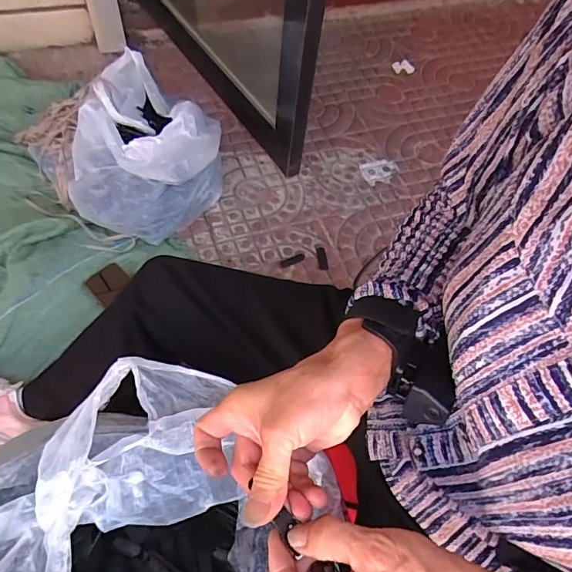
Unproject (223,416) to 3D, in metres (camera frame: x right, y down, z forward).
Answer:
(-0.043, 0.088, 0.300)

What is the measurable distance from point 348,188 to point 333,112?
1.126 ft

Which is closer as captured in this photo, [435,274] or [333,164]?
[435,274]

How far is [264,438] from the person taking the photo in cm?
27.1

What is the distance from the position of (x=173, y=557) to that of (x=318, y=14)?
0.834 metres

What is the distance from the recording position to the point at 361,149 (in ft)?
4.115

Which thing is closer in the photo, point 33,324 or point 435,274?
point 435,274

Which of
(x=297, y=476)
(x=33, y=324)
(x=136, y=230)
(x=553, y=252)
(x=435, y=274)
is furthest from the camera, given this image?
(x=136, y=230)

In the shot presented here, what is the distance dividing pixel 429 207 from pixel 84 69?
127.9 centimetres

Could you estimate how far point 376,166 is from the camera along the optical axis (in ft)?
3.967

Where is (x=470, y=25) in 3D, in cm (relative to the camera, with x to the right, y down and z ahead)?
(70.4, -99.1, 175.2)

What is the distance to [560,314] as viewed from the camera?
21.4 centimetres

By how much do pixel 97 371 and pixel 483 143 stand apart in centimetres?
56.7

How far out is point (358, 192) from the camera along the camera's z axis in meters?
1.144

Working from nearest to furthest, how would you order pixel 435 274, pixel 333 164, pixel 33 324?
pixel 435 274, pixel 33 324, pixel 333 164

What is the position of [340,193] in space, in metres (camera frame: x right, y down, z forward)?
(0.136, -0.231, 1.138)

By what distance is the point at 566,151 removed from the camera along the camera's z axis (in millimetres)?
208

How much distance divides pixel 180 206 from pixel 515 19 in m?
1.587

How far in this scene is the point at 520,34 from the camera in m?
1.758

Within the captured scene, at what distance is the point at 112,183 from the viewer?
892mm

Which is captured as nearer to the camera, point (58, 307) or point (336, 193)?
point (58, 307)

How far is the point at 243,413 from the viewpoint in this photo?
29.1cm

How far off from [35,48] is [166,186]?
0.731 meters
